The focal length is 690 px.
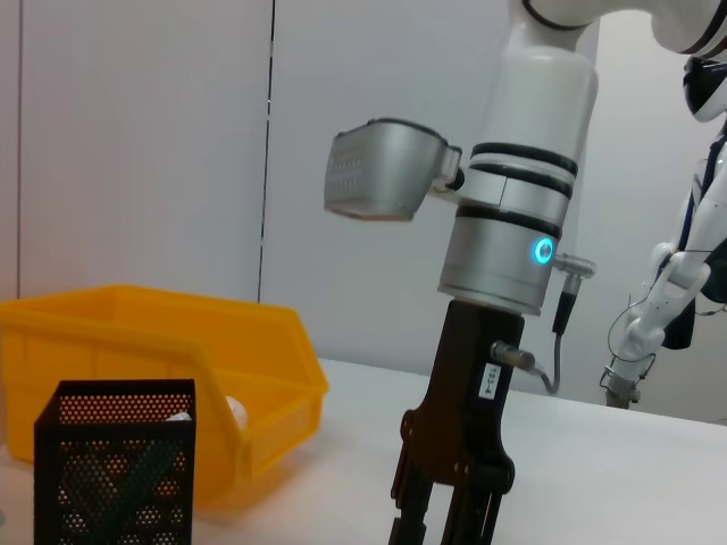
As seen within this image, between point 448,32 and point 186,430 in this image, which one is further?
point 448,32

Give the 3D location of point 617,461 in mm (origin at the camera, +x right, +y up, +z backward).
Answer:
(234, -167, -626)

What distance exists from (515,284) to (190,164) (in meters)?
0.526

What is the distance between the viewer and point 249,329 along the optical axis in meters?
0.590

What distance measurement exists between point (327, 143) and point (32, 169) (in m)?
0.426

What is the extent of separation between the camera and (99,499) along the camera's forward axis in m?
0.330

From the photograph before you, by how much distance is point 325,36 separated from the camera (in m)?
0.916

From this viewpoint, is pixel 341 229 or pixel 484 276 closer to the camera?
pixel 484 276

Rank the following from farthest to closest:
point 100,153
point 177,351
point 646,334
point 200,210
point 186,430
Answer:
point 646,334
point 200,210
point 100,153
point 177,351
point 186,430

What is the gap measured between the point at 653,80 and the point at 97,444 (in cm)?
246.8

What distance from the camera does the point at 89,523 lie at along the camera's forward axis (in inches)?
12.96

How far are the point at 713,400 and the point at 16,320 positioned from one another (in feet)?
8.204

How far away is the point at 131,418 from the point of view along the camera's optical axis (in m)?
0.397

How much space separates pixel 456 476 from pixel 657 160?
231.8 centimetres

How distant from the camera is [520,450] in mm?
638

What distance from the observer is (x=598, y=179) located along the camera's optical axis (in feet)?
8.081

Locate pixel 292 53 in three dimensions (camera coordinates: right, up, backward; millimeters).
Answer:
(-85, 297, -931)

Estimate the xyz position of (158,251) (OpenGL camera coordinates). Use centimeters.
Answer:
(-21.3, 2.6, -74.8)

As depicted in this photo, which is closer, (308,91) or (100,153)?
(100,153)

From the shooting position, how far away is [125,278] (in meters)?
0.699

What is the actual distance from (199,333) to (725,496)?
0.459 m

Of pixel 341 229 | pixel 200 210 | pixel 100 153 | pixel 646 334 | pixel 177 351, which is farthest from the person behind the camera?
pixel 646 334

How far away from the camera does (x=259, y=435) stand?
0.464 metres
